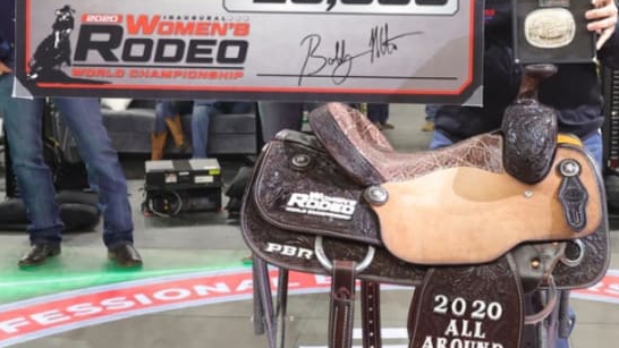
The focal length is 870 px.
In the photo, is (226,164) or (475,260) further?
(226,164)

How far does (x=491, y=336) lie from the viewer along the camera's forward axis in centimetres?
132

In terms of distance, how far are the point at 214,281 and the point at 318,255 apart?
7.60 ft

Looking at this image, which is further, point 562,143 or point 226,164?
point 226,164

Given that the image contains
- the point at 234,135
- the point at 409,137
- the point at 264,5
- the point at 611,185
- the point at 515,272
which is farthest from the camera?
the point at 409,137

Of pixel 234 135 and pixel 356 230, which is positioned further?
pixel 234 135

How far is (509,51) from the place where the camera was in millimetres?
1697

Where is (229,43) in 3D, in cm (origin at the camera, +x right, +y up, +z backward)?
(-15, 25, -170)

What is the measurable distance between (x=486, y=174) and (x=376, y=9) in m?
0.42

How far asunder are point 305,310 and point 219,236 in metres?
1.28

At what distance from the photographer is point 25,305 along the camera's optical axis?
3.41m

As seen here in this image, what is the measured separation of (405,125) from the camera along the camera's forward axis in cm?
858

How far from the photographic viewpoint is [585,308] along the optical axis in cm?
318

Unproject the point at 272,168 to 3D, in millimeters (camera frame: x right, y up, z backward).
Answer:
(-61, 10, -1502)

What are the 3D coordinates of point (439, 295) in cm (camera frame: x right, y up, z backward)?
(20, -19, -134)

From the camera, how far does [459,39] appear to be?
1.62 meters

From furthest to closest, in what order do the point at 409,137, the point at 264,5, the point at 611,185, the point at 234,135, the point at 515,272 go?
the point at 409,137 > the point at 234,135 > the point at 611,185 > the point at 264,5 > the point at 515,272

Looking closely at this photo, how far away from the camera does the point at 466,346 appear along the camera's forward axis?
4.36 ft

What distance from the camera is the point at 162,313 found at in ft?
10.8

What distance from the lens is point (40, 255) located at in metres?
3.98

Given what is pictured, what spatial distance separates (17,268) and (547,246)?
120 inches

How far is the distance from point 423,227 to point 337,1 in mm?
525

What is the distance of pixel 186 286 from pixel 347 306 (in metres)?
2.29
